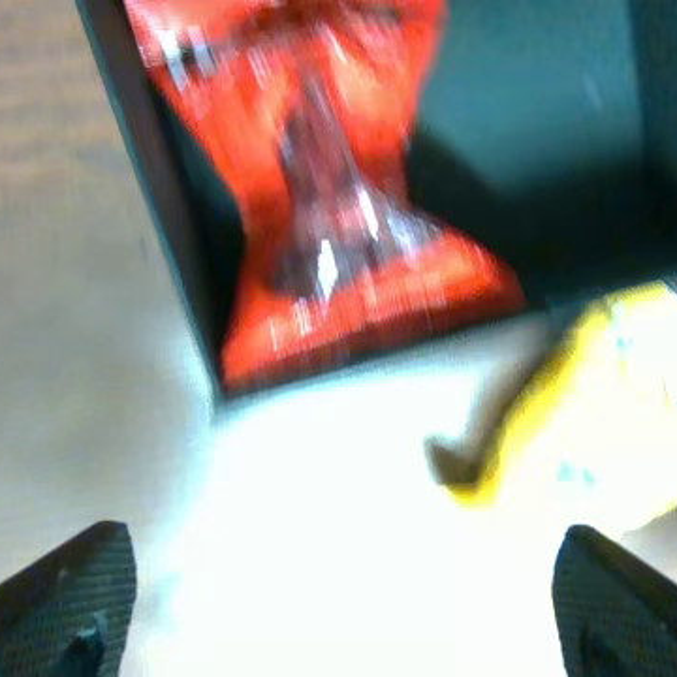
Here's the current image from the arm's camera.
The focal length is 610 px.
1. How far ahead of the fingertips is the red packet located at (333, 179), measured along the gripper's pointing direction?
approx. 144 mm
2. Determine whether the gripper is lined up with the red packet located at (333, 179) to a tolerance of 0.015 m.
no
